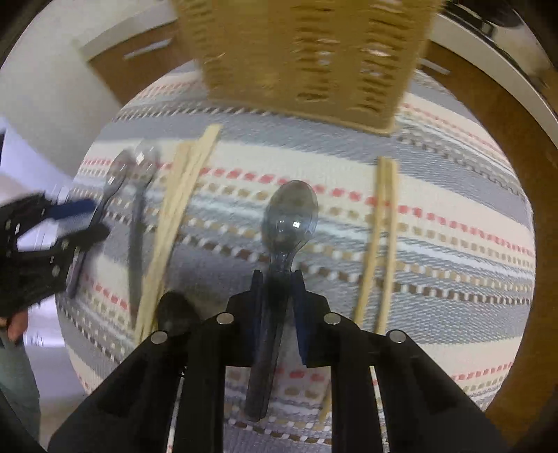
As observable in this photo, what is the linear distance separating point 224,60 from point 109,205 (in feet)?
0.57

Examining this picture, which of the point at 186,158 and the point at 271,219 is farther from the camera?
the point at 186,158

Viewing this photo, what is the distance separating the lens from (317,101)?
150 mm

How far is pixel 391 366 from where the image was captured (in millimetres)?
55

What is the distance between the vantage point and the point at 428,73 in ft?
0.69

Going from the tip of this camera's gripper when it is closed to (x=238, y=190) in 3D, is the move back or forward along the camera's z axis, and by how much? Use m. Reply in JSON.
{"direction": "forward", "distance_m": 0.026}

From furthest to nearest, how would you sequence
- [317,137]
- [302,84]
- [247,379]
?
1. [317,137]
2. [302,84]
3. [247,379]

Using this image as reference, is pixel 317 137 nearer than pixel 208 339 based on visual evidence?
No

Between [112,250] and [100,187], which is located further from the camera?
[100,187]

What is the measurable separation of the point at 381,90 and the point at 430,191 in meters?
0.09

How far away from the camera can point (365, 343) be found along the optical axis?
0.205 ft

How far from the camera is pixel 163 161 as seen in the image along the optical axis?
17.2 centimetres

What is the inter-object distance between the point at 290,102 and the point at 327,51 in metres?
0.06

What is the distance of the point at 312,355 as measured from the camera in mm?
67

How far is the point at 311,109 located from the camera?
0.16 metres

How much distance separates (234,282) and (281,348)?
0.05 metres

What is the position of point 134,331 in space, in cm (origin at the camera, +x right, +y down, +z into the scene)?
(-11.4, 8.3, 12.7)

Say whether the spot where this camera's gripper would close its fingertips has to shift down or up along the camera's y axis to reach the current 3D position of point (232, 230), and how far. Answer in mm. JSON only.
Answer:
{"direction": "up", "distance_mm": 34}

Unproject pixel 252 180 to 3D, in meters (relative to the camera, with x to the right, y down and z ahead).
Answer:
(-0.019, -0.034, 0.156)

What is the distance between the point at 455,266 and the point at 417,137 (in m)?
0.12

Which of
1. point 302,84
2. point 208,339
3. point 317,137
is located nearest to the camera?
point 208,339

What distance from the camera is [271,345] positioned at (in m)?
0.11

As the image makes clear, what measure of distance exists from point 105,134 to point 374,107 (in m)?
0.32

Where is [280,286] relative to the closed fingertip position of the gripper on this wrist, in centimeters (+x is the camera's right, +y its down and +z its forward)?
(0.0, -0.3, -1.1)

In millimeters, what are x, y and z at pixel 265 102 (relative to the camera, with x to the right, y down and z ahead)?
(-12, -111, 169)

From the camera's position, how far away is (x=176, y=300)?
0.12m

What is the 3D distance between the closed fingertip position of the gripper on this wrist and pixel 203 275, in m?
0.05
